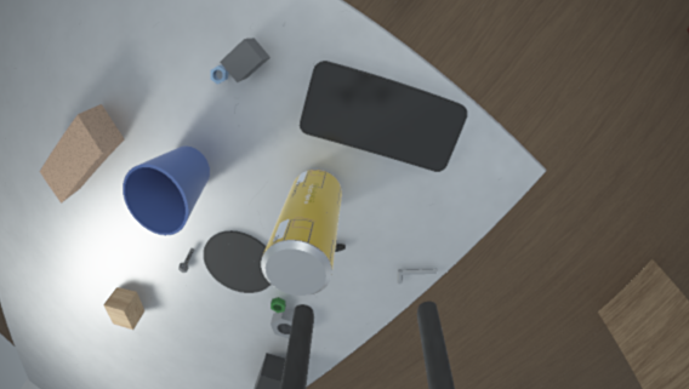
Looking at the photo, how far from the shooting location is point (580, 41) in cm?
95.7

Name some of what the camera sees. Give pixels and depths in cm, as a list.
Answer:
- cup (159, 192): 33.2 cm
- block (245, 59): 27.1 cm
- can (305, 235): 23.8 cm
- coaster (235, 261): 40.5 cm
- hex key (414, 273): 39.6 cm
- nut (214, 74): 30.0 cm

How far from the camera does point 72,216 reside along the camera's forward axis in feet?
1.309

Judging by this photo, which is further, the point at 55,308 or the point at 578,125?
the point at 578,125

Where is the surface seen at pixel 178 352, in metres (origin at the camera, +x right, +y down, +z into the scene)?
(-0.306, 0.286, 0.524)

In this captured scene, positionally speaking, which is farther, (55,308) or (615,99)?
(615,99)

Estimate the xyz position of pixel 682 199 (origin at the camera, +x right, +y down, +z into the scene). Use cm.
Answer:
(186.6, 2.1, 120.5)

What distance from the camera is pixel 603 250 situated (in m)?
1.373

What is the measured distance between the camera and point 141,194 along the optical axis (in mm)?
306

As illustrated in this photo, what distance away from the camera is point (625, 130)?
1.088 m

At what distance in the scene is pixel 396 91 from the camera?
298 mm

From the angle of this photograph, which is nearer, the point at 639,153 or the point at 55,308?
the point at 55,308

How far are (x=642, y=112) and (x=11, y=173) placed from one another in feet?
6.550

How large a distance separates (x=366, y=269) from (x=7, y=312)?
104.3 cm

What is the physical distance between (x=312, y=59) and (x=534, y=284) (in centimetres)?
164.5

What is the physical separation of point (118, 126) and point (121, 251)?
194mm

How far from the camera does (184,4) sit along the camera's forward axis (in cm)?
27.2

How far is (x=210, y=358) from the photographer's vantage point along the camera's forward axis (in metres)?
0.521
